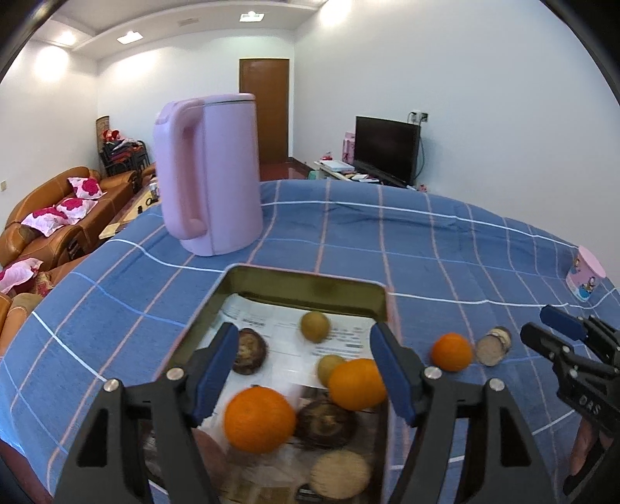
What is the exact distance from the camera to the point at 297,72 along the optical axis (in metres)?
3.10

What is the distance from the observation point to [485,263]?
12.27 inches

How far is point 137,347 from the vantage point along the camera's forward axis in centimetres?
18.0

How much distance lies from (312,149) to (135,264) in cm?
347.7

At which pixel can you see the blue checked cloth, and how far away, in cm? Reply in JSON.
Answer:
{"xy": [426, 248], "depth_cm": 33.4}

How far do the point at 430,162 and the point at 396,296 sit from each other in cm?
156.9

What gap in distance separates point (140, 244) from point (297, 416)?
312mm

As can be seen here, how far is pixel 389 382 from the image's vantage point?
0.08 meters

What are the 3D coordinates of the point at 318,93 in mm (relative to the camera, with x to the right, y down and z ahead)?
(212, -2362, 2642)

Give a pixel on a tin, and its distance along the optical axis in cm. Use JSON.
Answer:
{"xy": [306, 285], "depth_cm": 22.1}

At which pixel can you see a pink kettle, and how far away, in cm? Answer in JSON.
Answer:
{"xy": [211, 175], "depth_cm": 25.5}

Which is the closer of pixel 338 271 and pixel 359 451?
pixel 359 451

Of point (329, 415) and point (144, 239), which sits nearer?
point (329, 415)

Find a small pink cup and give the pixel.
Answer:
(585, 277)

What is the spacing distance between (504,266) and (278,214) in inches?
16.50

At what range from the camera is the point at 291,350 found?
0.20 metres

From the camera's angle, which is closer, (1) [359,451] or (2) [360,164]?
(1) [359,451]

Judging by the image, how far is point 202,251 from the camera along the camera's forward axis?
310 mm

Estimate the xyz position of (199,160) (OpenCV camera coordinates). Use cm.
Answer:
(-12.0, -12.1, 23.8)

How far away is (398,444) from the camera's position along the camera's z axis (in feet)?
0.41

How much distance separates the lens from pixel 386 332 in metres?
0.10
